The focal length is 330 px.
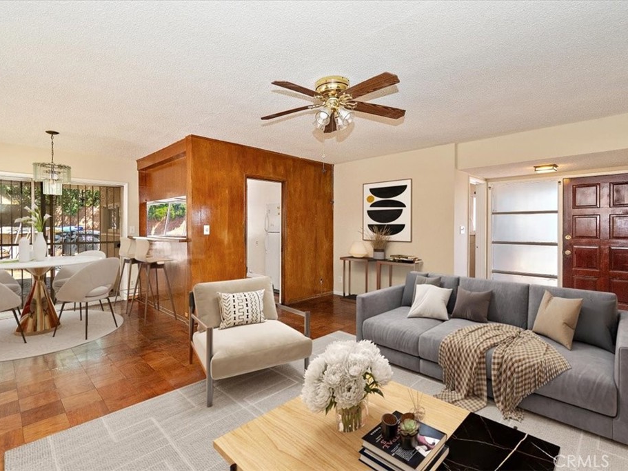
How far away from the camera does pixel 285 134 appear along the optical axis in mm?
4169

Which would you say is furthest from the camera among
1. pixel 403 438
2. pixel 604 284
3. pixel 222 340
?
pixel 604 284

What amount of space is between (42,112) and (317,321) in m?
3.86

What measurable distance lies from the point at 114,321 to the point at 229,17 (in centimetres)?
401

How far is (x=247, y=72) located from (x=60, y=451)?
2711 mm

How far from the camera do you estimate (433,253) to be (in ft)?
16.3

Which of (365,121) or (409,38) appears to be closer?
(409,38)

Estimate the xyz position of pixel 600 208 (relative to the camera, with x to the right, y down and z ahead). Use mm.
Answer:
(3980, -373, 4733)

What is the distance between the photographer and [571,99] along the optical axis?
3077 millimetres

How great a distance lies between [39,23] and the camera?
5.97ft

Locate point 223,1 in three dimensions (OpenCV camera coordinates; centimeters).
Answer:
(-47, -120, 168)

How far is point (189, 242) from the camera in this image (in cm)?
422

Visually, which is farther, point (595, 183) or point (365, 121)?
point (595, 183)

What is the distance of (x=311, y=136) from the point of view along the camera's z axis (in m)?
4.33

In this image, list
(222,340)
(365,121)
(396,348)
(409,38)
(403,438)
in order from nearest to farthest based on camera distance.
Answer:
(403,438), (409,38), (222,340), (396,348), (365,121)

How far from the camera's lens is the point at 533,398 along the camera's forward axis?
2.28 meters

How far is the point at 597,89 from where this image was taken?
2.85m

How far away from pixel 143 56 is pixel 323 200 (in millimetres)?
4124

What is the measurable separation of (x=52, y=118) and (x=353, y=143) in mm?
3528

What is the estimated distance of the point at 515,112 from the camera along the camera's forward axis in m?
3.40

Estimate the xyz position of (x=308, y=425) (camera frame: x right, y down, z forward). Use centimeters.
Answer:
(-3, 93, 160)

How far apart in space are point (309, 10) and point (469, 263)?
4.87 m

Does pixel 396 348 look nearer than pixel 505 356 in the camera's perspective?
No
